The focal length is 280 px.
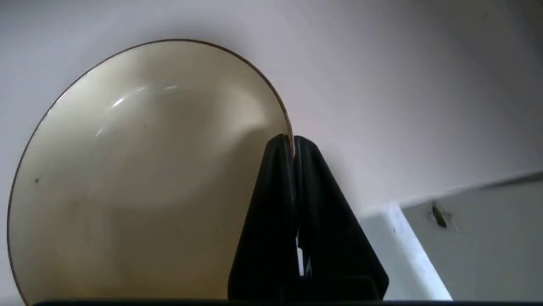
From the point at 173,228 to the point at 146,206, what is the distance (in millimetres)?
22

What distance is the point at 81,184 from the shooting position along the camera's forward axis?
0.166 metres

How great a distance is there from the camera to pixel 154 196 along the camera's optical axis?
0.547 ft

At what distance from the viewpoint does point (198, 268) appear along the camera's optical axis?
15.1cm

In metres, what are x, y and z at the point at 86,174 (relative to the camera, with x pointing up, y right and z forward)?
(-0.013, -0.113, 0.168)

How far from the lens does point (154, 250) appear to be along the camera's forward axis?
15.9 cm

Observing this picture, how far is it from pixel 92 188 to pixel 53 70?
122 millimetres

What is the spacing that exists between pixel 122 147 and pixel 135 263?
2.79 inches

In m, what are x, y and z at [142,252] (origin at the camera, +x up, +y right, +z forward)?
(-0.058, -0.074, 0.159)

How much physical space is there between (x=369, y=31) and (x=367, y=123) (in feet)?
0.220

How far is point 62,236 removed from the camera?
0.504 feet

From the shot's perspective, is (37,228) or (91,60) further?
(91,60)

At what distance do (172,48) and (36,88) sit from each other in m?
0.142

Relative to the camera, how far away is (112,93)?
0.575ft

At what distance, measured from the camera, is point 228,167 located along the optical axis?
6.34 inches

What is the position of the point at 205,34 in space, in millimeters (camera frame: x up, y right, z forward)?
(89, -49, 206)

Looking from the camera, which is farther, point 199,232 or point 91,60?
point 91,60

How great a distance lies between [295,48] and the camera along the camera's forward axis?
191mm

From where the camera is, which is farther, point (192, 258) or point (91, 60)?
point (91, 60)

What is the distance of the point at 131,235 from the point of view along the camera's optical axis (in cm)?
16.3

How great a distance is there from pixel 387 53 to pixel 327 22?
0.047 meters
